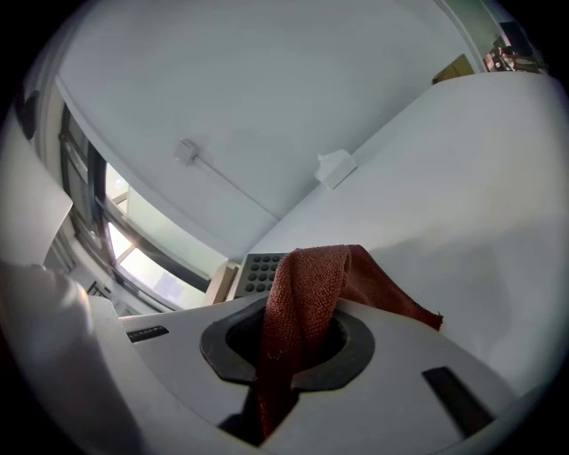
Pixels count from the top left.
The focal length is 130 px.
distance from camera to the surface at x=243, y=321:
63 mm
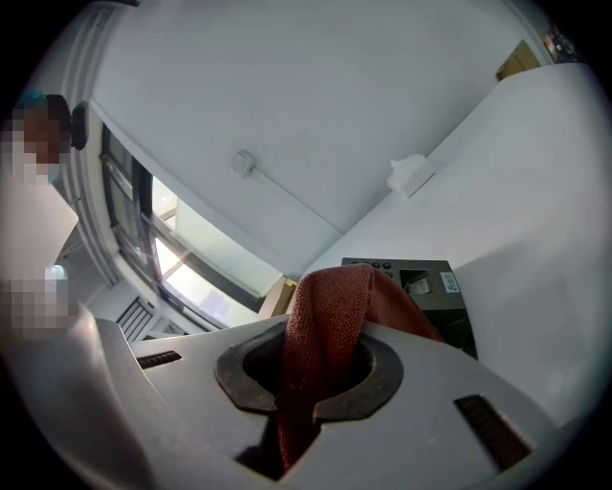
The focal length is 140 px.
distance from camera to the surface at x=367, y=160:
423 mm
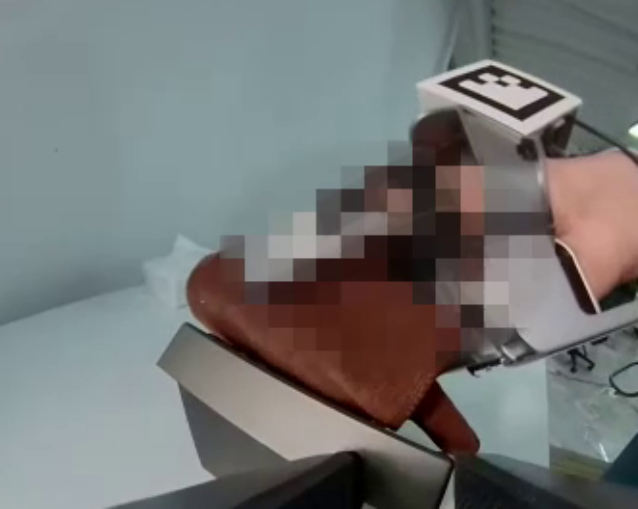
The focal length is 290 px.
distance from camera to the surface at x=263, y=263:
148 mm
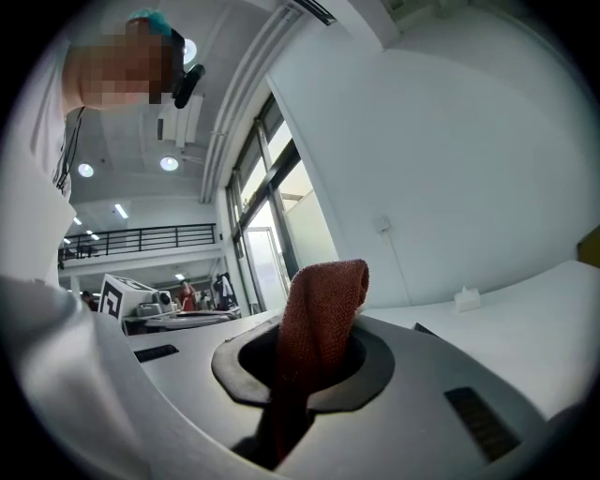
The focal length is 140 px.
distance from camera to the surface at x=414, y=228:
612 mm
